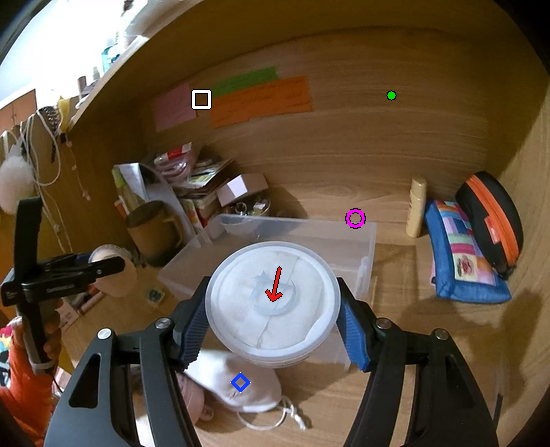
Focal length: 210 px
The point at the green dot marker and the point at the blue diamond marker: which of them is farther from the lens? point at the green dot marker
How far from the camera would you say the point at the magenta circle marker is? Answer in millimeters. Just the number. 385
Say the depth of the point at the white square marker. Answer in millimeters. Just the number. 359
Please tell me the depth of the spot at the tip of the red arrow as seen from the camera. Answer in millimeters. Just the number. 93
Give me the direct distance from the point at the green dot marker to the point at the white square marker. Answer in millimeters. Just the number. 354
